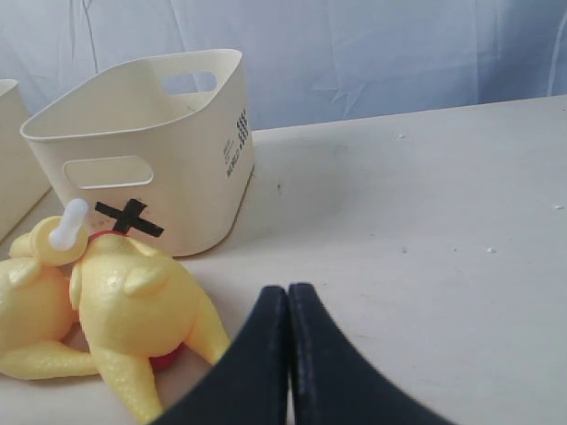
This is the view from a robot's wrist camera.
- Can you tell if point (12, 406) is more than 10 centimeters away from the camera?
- yes
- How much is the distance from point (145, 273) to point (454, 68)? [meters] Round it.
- 0.60 meters
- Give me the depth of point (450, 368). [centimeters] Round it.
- 31 centimeters
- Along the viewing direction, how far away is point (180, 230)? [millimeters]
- 411 millimeters
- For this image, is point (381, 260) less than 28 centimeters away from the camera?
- no
